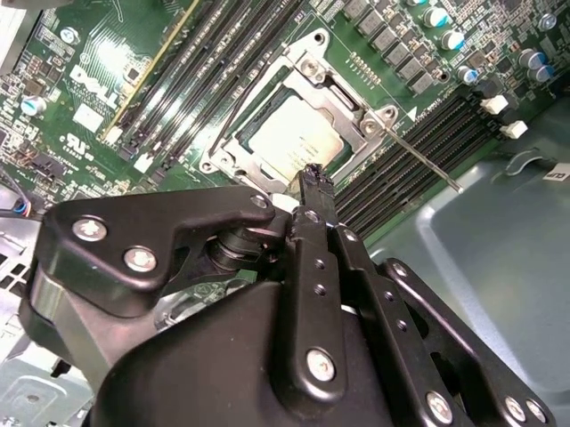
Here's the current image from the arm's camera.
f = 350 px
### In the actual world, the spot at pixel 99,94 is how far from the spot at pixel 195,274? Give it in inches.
5.3

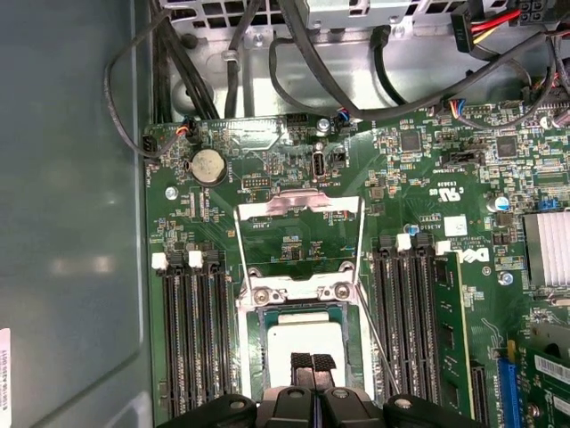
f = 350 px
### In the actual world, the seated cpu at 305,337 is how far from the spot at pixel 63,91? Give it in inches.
6.5

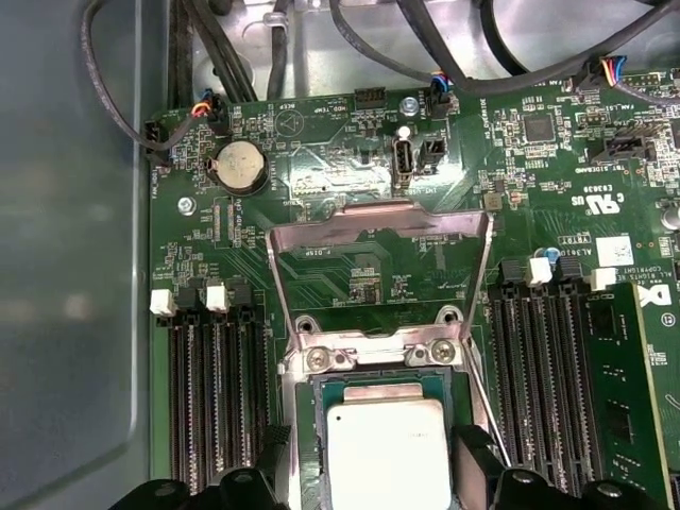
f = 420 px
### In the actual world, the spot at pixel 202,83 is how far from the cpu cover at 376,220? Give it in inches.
5.5

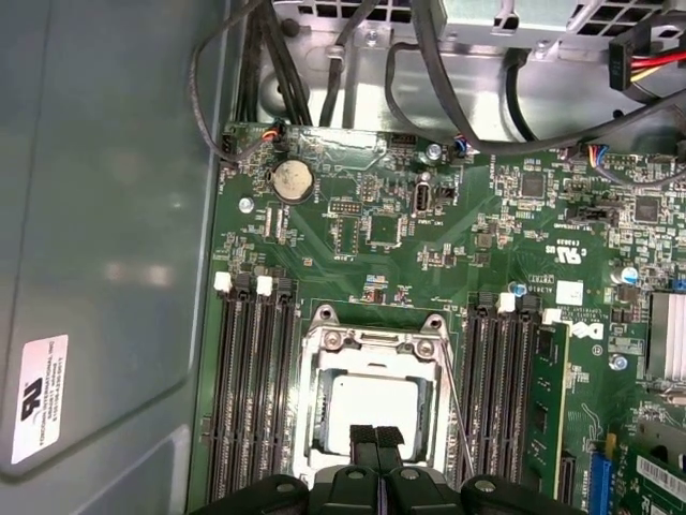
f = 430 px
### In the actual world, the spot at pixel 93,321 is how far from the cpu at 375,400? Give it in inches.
5.1

